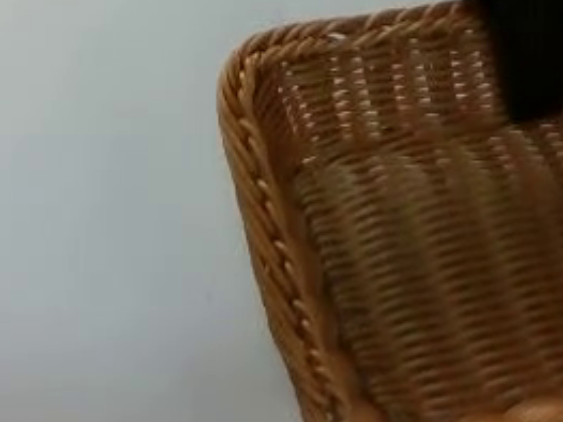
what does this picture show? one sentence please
a brown woven wicker basket sits on a plain pale surface, with something black partly in view at the top right.
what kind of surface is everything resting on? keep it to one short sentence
it's a plain, smooth, whitish-grey surface.
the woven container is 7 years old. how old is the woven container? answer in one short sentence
it's 7 years old.
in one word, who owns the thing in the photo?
unknown
How far is the basket at column 272, row 225 from where the picture was taken? No need to be exact.
Around 19 inches
